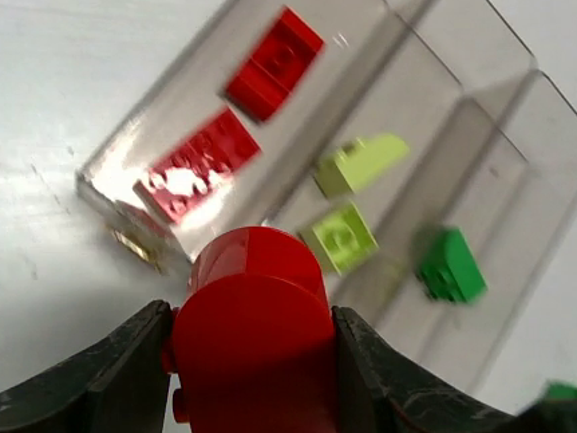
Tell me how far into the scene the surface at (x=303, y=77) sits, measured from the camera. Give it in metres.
0.301 metres, roughly.
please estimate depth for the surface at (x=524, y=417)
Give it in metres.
It's 0.040 metres away.
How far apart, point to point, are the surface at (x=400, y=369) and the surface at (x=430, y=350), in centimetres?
About 28.3 centimetres.
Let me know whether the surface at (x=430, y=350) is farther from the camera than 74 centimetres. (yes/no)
No.
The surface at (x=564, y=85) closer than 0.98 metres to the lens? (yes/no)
Yes.
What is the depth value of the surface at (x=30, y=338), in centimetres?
Depth: 25.9 centimetres.
